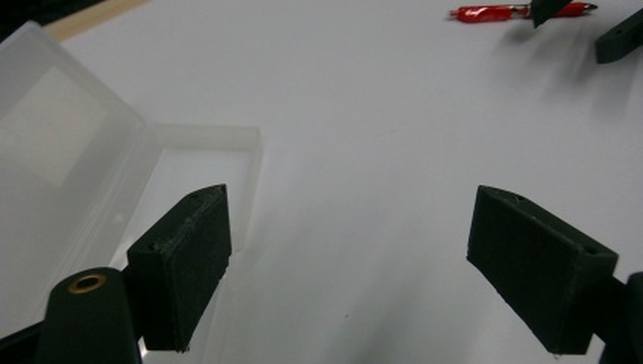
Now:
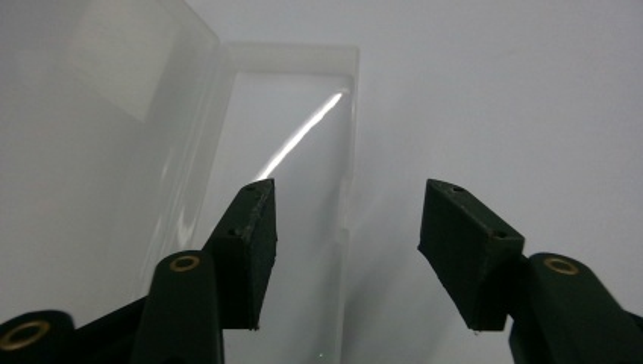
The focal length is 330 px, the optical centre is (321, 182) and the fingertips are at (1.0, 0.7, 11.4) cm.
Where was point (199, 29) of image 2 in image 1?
[129, 113]
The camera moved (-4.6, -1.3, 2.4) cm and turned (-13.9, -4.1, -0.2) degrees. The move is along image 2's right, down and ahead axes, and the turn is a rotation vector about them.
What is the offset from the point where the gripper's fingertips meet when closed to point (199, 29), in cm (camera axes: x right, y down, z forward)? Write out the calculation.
Same point in image 1: (129, 113)
Lens distortion: small
Corrected for the turn = (129, 113) rotated by (13.9, 4.1, 0.2) degrees = (145, 27)
Parallax in x = 145 - 199 = -54 px
Pixels from centre = 145 - 321 = -176 px
Depth = (focal length · move right - pixels from centre · move ahead) / parallax = (330 · (-4.6) - (-176) · 2.4) / (-54) = (-1518 - (-422.4)) / (-54) = -1095.6 / (-54) = 20.3 cm
Right of the camera = (x - centre x) · depth / focal length = (199 - 321) · 20.3 / 330 = -7.5 cm
Down from the camera = (y - centre y) · depth / focal length = (29 - 182) · 20.3 / 330 = -9.4 cm
Offset = (right, down, depth) - fingertips = (-7.5, -9.4, 20.3) - (1.0, 0.7, 11.4) = (-8.5, -10.1, 8.9) cm
Would closing now pinch that exact spot? no
